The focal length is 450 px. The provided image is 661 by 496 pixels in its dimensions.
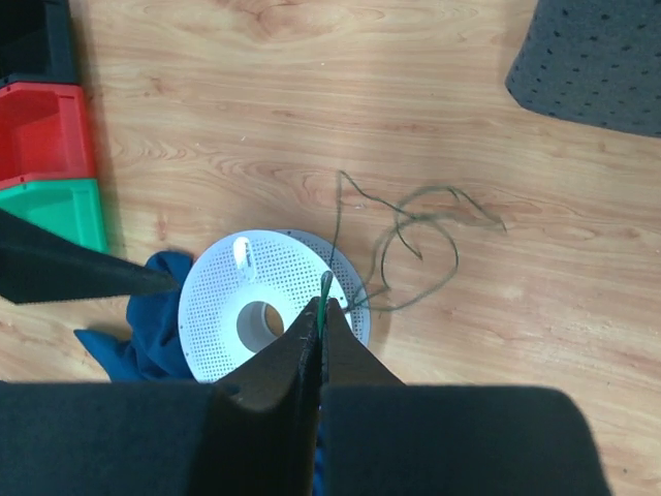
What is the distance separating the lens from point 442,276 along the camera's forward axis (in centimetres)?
45.3

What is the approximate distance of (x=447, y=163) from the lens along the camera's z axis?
446 millimetres

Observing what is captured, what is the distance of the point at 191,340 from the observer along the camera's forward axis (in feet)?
1.586

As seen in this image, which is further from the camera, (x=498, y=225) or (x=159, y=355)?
(x=159, y=355)

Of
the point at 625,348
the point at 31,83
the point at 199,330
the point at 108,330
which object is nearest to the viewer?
the point at 625,348

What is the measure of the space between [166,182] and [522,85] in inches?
16.69

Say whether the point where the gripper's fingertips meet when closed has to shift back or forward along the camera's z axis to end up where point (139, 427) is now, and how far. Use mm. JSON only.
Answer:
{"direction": "back", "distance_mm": 118}

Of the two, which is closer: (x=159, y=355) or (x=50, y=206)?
(x=159, y=355)

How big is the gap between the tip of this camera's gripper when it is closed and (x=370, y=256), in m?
0.333

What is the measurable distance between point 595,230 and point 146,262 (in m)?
0.502

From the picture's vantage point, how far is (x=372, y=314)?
481mm

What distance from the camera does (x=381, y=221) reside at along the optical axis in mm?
473

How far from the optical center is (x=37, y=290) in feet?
0.627

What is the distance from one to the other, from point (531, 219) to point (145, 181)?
0.464m

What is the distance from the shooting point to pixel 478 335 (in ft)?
1.455

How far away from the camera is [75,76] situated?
1.878ft

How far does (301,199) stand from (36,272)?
0.342 m

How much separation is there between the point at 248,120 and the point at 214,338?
25.1 centimetres

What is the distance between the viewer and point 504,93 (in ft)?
1.391

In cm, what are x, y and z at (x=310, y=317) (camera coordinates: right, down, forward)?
(-0.5, 1.9, 12.0)

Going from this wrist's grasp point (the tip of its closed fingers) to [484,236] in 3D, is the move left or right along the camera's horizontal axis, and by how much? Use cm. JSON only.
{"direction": "right", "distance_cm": 15.6}

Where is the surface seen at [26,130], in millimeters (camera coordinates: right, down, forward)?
(-437, -169, 644)

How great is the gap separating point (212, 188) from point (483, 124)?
1.047 feet

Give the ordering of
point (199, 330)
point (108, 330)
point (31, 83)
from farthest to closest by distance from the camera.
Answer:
point (108, 330) → point (31, 83) → point (199, 330)

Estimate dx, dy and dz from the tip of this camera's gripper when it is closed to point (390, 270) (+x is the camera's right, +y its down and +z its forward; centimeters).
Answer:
(6.7, 0.5, 32.3)

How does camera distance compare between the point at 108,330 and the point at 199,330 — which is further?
the point at 108,330

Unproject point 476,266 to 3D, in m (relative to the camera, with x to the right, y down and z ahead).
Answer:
(0.147, 0.018, 0.441)
